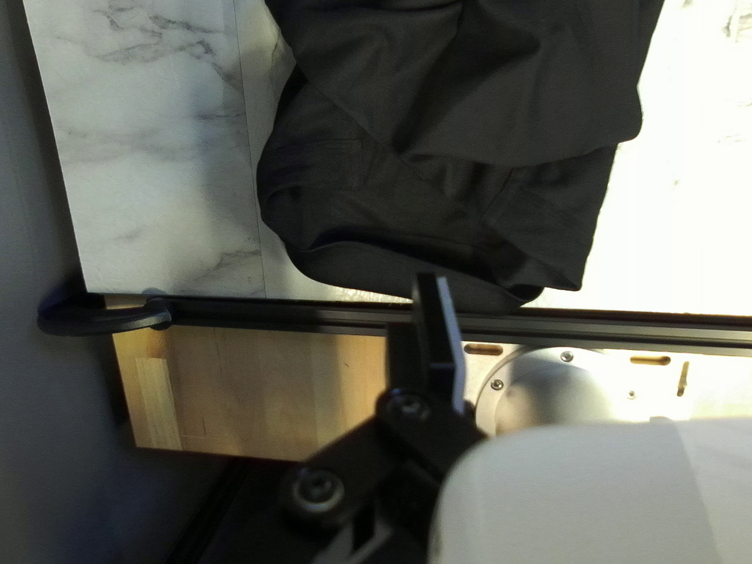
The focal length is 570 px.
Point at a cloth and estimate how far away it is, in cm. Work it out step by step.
Location: (459, 112)
Endpoints: (261, 156), (613, 156)
Size in the image = 613 - 261 = 352 px
Actual size: about 21.4 cm
Depth = focal length * actual size / size in the image = 570 * 21.4 / 352 = 34.7 cm
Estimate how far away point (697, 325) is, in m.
0.393
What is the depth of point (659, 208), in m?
0.373
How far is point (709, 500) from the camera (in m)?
0.066
